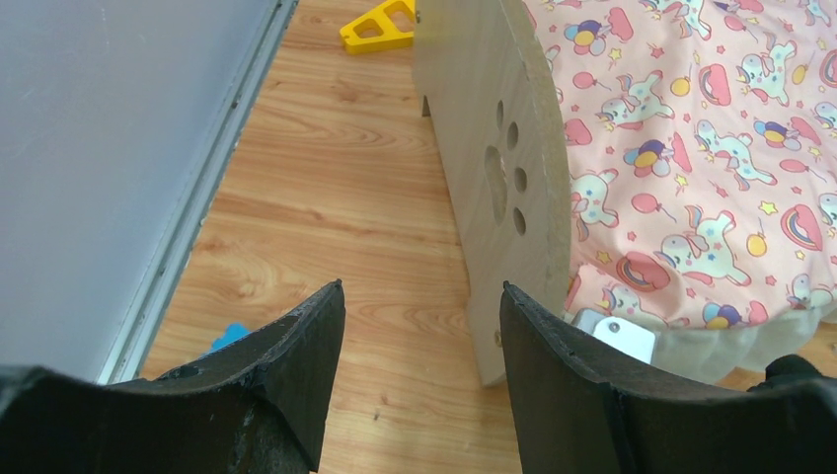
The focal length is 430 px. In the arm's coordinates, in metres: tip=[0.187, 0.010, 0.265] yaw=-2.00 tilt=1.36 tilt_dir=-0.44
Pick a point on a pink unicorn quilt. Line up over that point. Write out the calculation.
Pink unicorn quilt: at (696, 79)
Going straight down, the gripper lands at: (410, 393)
Error right in the image ≈ 0.211 m
Error up in the image ≈ 0.205 m
Image right, in the arm's axes = (cos(yaw), sin(yaw)) = (cos(-2.00), sin(-2.00)) = (-0.416, -0.909)
Image up, in the arm's axes = (-sin(yaw), cos(yaw)) = (0.909, -0.416)
Move = error right · image right + error up · image up = 0.211 · (-0.416, -0.909) + 0.205 · (0.909, -0.416) = (0.099, -0.277) m
Goal = tip + move = (0.187, 0.010) + (0.099, -0.277) = (0.286, -0.267) m
Length of the move = √(0.099² + (-0.277)²) = 0.294 m
Already lined up (within 0.02 m)? 0.294 ≥ 0.02, so no
